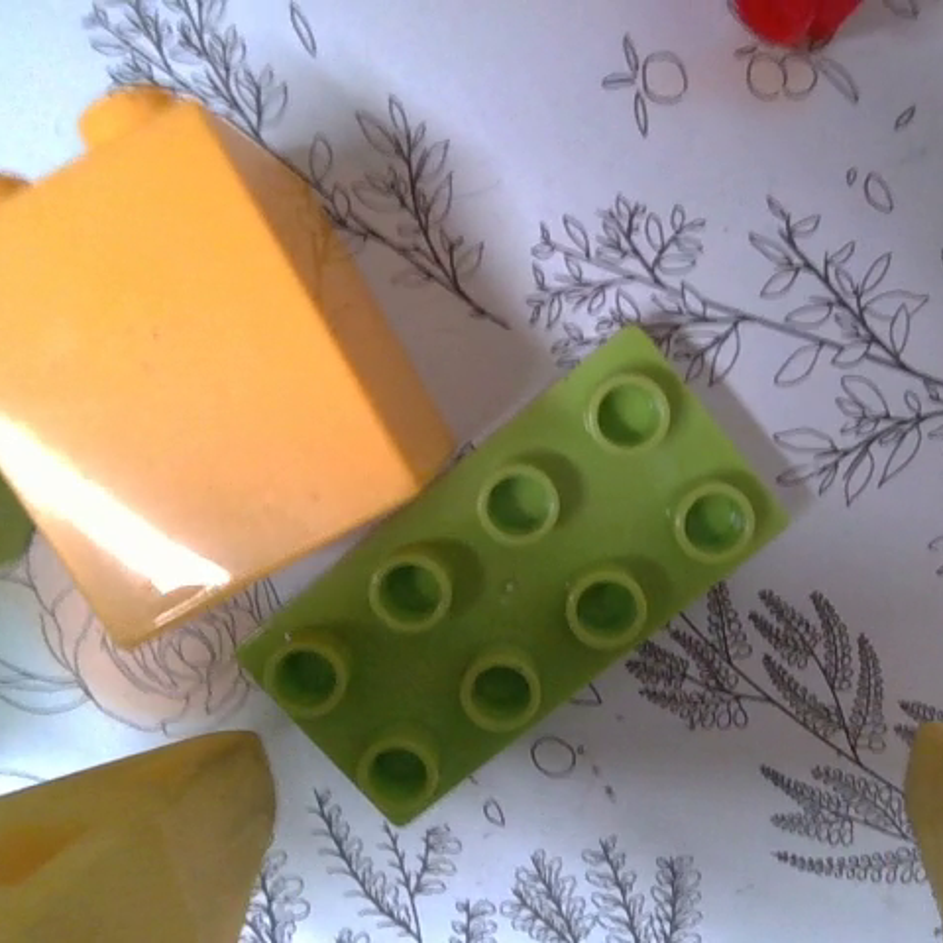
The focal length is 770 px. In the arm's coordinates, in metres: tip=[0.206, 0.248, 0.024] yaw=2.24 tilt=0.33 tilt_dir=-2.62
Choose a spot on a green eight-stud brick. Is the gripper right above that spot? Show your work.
Green eight-stud brick: pixel (519, 600)
Where the gripper would land: (585, 717)
Offset right in the image ~ -0.008 m
Offset up in the image ~ 0.019 m
Image right, in the arm's axes = (cos(yaw), sin(yaw)) = (cos(2.24), sin(2.24)) = (-0.620, 0.784)
Image up, in the arm's axes = (-sin(yaw), cos(yaw)) = (-0.784, -0.620)
Move = offset right * image right + offset up * image up = -0.008 * (-0.620, 0.784) + 0.019 * (-0.784, -0.620) = (-0.010, -0.018) m
New position = tip + move = (0.206, 0.248) + (-0.010, -0.018) = (0.196, 0.230) m
Length of the move = sqrt((-0.010)**2 + (-0.018)**2) = 0.021 m
Lined up (within 0.02 m)? 0.021 >= 0.02, so no
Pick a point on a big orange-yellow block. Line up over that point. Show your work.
Big orange-yellow block: pixel (185, 413)
Where the gripper would land: (585, 717)
Offset right in the image ~ -0.036 m
Offset up in the image ~ 0.044 m
Image right, in the arm's axes = (cos(yaw), sin(yaw)) = (cos(2.24), sin(2.24)) = (-0.620, 0.784)
Image up, in the arm's axes = (-sin(yaw), cos(yaw)) = (-0.784, -0.620)
Move = offset right * image right + offset up * image up = -0.036 * (-0.620, 0.784) + 0.044 * (-0.784, -0.620) = (-0.012, -0.056) m
New position = tip + move = (0.206, 0.248) + (-0.012, -0.056) = (0.194, 0.192) m
Length of the move = sqrt((-0.012)**2 + (-0.056)**2) = 0.057 m
Lined up to begin with (within 0.02 m)? 0.057 >= 0.02, so no
